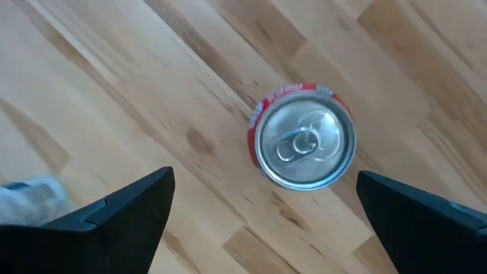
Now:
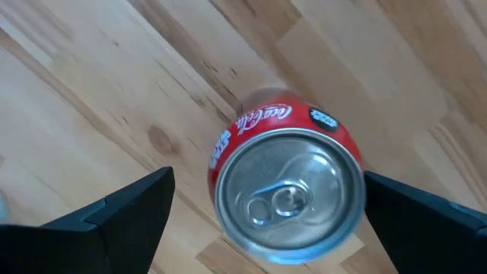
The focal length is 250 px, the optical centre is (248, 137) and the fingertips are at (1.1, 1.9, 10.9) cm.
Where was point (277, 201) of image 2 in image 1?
[297, 142]
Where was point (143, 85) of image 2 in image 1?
[185, 96]
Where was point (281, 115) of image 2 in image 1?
[296, 87]
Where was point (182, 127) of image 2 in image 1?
[214, 129]
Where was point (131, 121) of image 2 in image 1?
[174, 126]
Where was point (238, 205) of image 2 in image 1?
[271, 150]
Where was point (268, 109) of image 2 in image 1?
[287, 87]
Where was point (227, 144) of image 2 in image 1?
[261, 111]
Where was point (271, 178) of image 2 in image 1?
[292, 127]
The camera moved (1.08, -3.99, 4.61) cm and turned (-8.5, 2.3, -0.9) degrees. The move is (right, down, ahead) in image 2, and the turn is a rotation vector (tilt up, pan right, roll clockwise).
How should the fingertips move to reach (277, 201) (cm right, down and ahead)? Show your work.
Match in image 1: (297, 142)
Lens distortion: small
Corrected for the turn = (297, 142) rotated by (8.5, -2.3, 0.9) degrees = (287, 106)
Shift in y = 106 - 201 = -95 px
Pixels from centre = 106 - 137 = -31 px
Depth = (focal length * move down - pixels from centre * move ahead) / shift = (250 * (-3.99) - (-31) * 4.61) / (-95) = (-997.5 - (-142.91)) / (-95) = -854.59 / (-95) = 9.0 cm
Right of the camera = (x - centre x) * depth / focal length = (277 - 248) * 9.0 / 250 = 1.0 cm
Down from the camera = (y - centre y) * depth / focal length = (201 - 137) * 9.0 / 250 = 2.3 cm
Offset = (right, down, depth) - fingertips = (1.0, 2.3, 9.0) - (1.1, 1.9, 10.9) = (-0.1, 0.4, -1.9) cm
Between the fingers? yes
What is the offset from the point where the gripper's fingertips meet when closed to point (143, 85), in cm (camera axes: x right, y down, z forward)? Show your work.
Match in image 1: (185, 96)
Lens distortion: small
Corrected for the turn = (185, 96) rotated by (8.5, -2.3, 0.9) degrees = (173, 55)
Shift in x = 173 - 143 = 30 px
Pixels from centre = 173 - 248 = -75 px
Depth = (focal length * move right - pixels from centre * move ahead) / shift = (250 * 1.08 - (-75) * 4.61) / 30 = (270 - (-345.75)) / 30 = 615.75 / 30 = 20.5 cm
Right of the camera = (x - centre x) * depth / focal length = (143 - 248) * 20.5 / 250 = -8.6 cm
Down from the camera = (y - centre y) * depth / focal length = (85 - 137) * 20.5 / 250 = -4.3 cm
Offset = (right, down, depth) - fingertips = (-8.6, -4.3, 20.5) - (1.1, 1.9, 10.9) = (-9.7, -6.2, 9.6) cm
Between the fingers? no
